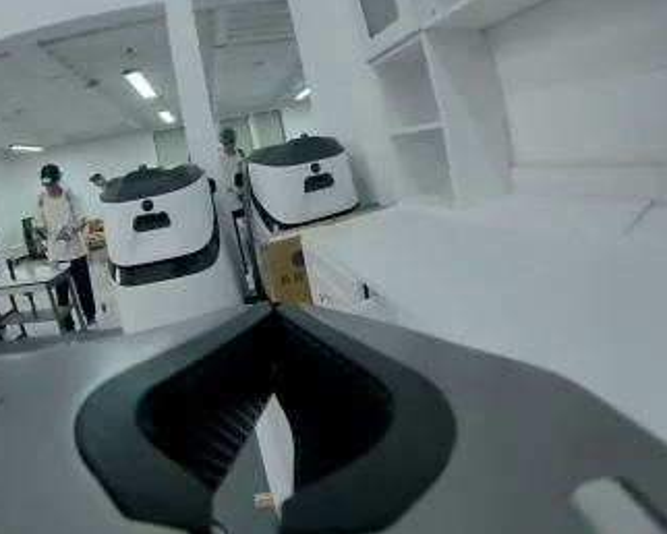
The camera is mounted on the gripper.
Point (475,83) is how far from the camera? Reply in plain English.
The range from the camera to point (475,83) is 0.72 m.
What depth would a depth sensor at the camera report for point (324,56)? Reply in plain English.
Measured from the camera, point (324,56) is 1.58 m away.
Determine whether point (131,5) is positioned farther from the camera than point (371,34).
Yep.
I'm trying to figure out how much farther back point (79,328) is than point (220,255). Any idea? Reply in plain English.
Subtracting the depth of point (220,255) from that of point (79,328) gives 0.93 m.
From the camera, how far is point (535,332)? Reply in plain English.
Point (535,332) is at a depth of 0.36 m.
